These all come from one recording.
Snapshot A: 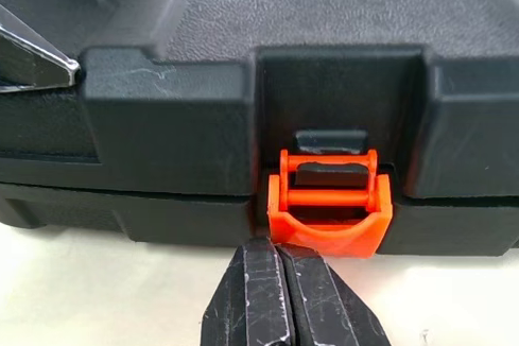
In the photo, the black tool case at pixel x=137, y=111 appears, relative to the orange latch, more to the left.
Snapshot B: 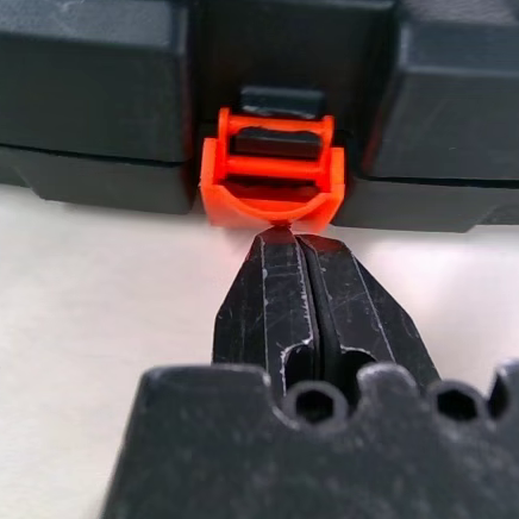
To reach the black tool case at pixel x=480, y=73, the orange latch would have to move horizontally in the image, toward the right.
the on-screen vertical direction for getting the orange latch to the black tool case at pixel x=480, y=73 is up
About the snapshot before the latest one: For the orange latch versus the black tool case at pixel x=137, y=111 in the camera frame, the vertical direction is down.
